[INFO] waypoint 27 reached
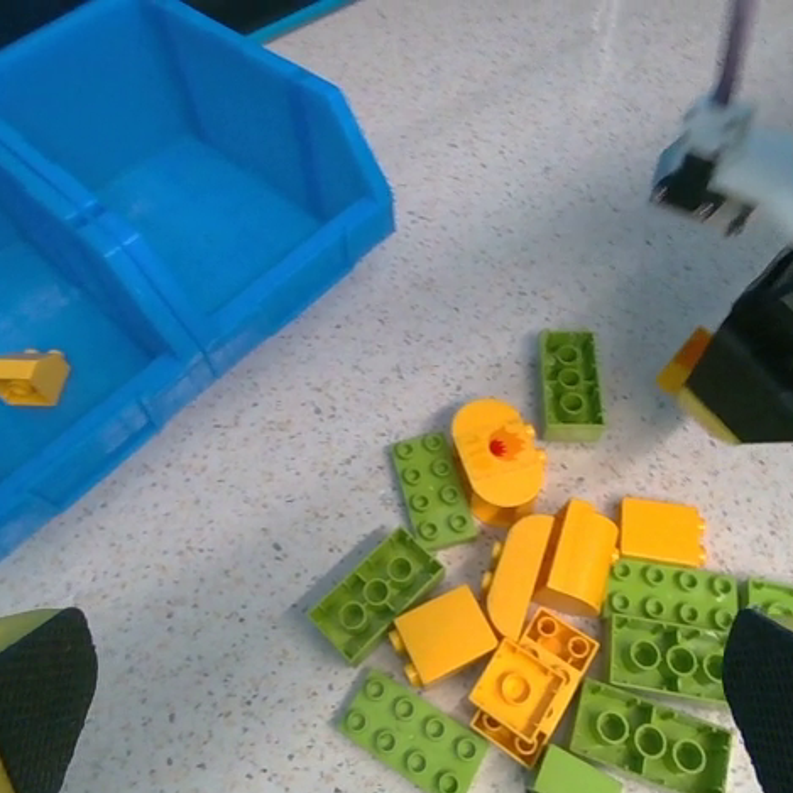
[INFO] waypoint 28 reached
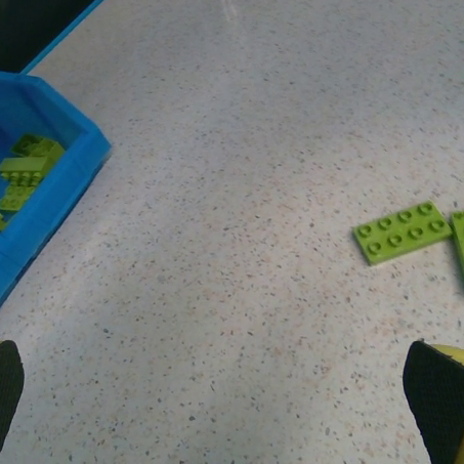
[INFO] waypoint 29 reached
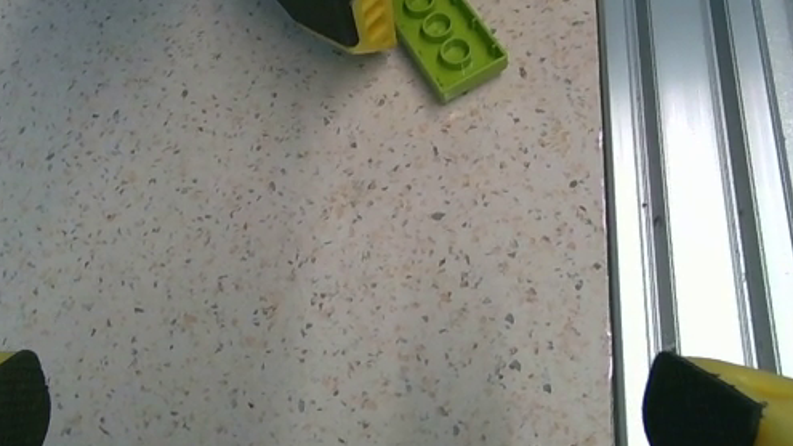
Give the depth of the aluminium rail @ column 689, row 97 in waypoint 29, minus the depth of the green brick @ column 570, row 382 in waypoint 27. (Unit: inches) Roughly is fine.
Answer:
-5
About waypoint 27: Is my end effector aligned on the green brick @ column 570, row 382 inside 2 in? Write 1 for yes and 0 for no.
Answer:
0
